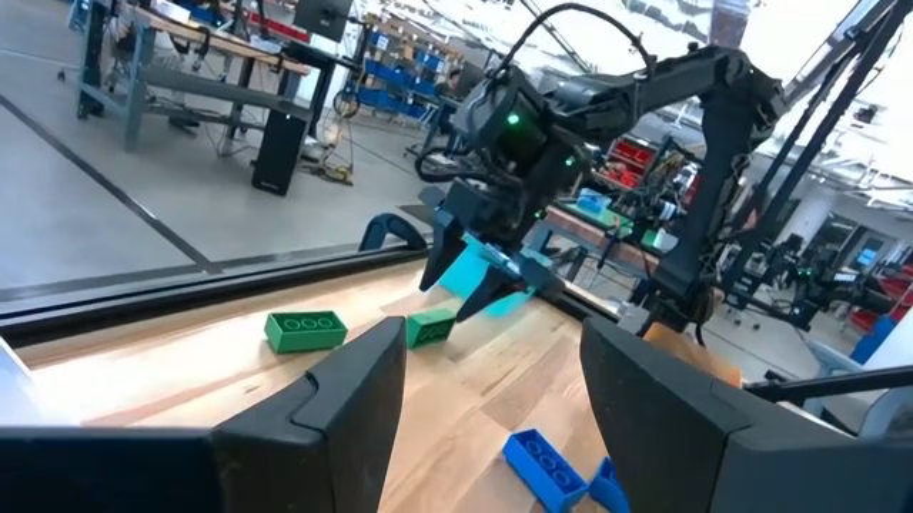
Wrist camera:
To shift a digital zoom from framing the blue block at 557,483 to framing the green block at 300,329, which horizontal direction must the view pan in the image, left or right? left
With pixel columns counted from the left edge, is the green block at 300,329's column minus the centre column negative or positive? negative
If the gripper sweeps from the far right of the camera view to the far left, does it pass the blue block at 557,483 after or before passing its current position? before
